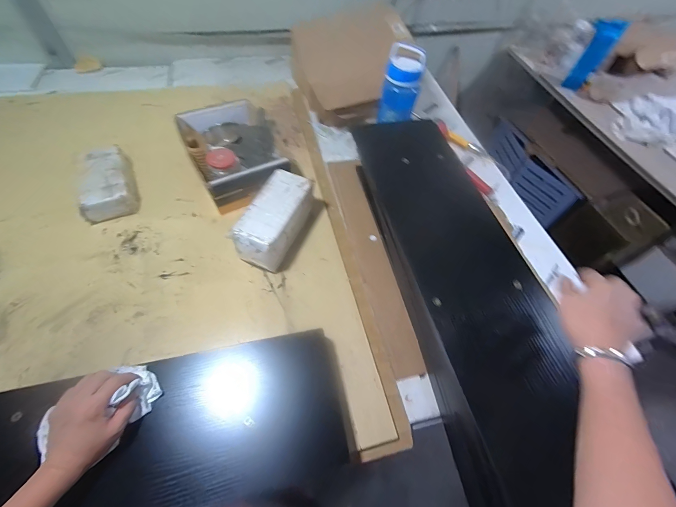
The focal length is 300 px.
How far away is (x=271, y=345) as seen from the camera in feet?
1.821

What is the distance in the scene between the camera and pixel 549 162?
5.009 ft

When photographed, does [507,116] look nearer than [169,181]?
No

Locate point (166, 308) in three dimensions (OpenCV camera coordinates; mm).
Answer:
(-364, 117, 640)

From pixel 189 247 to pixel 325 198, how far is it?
37.4 cm

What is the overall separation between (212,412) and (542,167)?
5.773 ft

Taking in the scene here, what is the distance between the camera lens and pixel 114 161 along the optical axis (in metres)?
0.806

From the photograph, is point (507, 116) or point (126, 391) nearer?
point (126, 391)

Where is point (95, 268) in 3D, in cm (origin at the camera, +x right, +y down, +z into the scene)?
(-55.0, 3.4, 68.5)

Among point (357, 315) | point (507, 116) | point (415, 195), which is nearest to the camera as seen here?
point (357, 315)

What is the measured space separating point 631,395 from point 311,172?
80.9cm

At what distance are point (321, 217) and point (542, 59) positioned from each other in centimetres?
149.1

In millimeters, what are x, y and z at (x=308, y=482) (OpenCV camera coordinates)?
(-47, 368, 486)

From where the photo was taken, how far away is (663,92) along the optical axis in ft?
4.510

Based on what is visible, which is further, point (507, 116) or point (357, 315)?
point (507, 116)

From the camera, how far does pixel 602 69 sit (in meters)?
1.418

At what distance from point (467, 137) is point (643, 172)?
647 mm

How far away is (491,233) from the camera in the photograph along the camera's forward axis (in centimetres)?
63.5

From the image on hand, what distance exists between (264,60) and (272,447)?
1.367m

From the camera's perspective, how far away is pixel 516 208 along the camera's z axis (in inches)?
35.91

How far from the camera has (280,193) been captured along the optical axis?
26.80 inches

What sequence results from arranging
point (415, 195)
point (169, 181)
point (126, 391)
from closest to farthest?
point (126, 391) < point (415, 195) < point (169, 181)

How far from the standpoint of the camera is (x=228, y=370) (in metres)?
0.526
